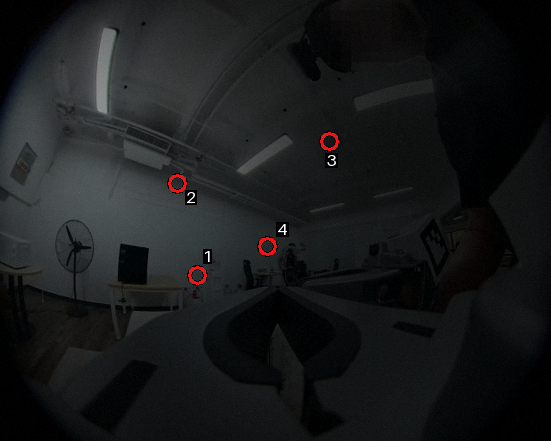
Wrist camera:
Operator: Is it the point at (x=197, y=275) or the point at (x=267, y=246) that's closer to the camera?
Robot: From the camera's viewpoint, the closer of the point at (x=197, y=275) and the point at (x=267, y=246) is the point at (x=197, y=275).
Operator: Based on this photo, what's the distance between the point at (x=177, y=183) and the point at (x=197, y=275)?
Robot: The actual distance between the point at (x=177, y=183) and the point at (x=197, y=275) is close to 214 cm.
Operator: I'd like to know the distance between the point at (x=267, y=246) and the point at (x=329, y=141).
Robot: As the crow flies, the point at (x=267, y=246) to the point at (x=329, y=141) is 346 cm.
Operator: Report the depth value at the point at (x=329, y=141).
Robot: In this image, the depth of the point at (x=329, y=141) is roughly 262 cm.
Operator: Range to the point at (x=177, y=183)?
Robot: The point at (x=177, y=183) lies at roughly 252 cm from the camera.
